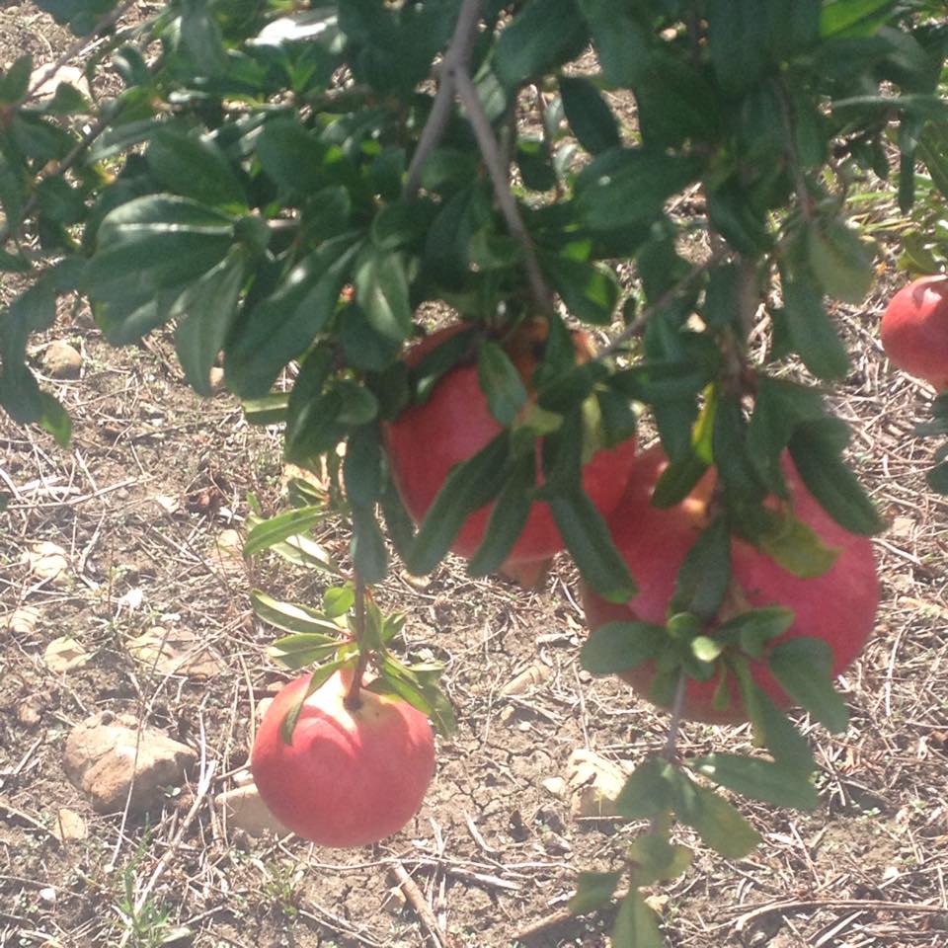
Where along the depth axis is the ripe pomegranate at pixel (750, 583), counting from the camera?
60.6 cm.
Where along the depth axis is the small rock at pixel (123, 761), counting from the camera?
124.9 cm.
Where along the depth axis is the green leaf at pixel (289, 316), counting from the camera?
56.7 cm.
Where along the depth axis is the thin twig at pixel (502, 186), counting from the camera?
55.7 cm.
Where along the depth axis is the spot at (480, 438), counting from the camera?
59.9 cm.
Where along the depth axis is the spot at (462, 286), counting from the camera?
59.8 cm.
